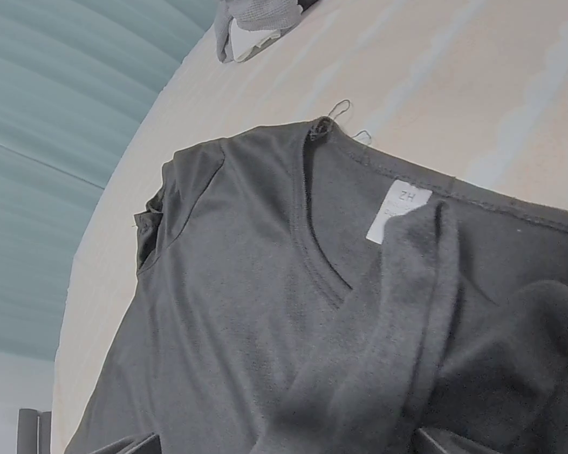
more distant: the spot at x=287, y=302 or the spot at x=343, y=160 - the spot at x=343, y=160
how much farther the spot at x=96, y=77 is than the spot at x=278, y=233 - 39.8 inches
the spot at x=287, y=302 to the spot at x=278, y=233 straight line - 1.8 inches
